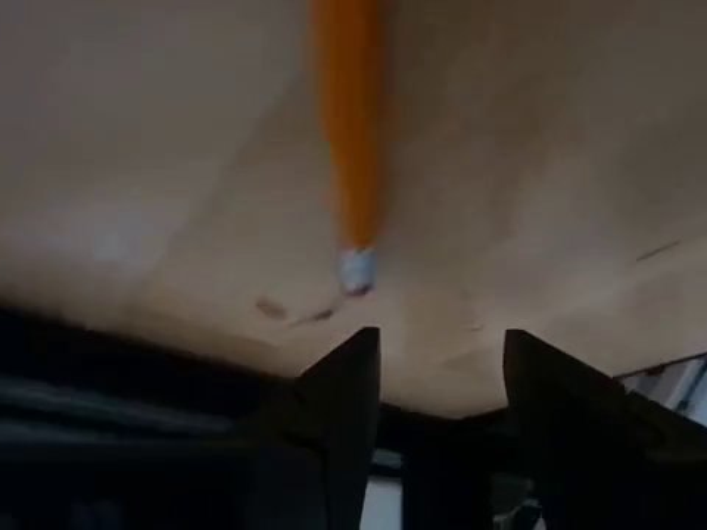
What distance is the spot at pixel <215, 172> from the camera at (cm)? 9.6 centimetres
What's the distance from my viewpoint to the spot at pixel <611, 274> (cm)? 11.8 centimetres
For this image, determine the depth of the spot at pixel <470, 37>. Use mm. 67 millimetres
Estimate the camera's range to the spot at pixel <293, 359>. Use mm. 183 millimetres
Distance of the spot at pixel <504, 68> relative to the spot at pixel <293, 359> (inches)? 5.4 inches
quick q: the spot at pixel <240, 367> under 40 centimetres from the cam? Yep
